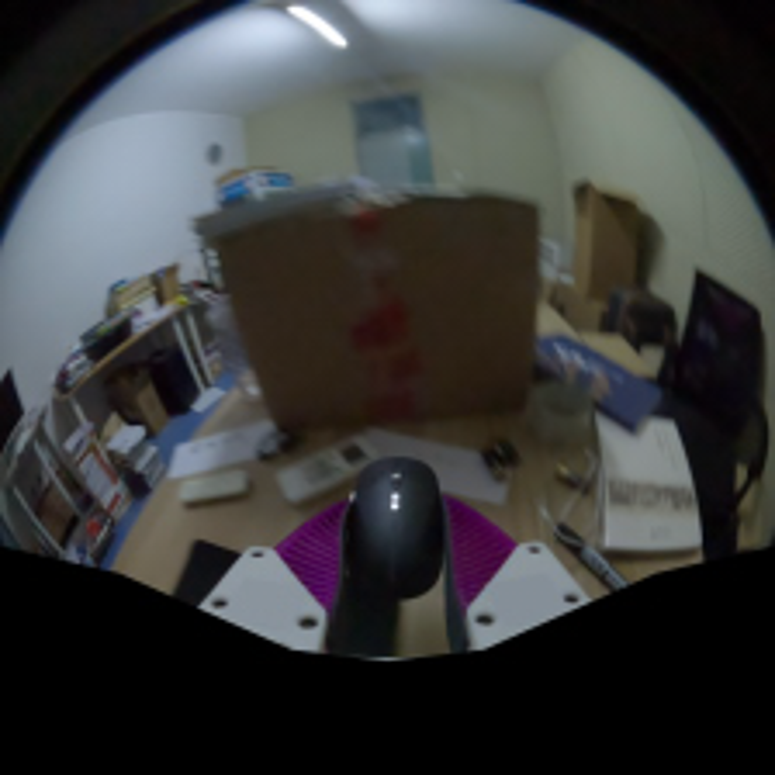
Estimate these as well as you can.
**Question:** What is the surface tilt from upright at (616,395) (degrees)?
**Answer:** 84 degrees

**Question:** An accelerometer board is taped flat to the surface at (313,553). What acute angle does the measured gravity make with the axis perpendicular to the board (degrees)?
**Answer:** 30 degrees

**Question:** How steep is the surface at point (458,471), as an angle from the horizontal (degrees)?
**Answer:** 1 degree

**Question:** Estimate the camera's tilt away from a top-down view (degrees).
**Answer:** 58 degrees

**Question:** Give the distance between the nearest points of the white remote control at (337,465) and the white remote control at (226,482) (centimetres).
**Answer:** 4.5 centimetres

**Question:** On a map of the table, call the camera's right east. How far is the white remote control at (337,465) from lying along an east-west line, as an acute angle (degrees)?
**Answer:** 31 degrees

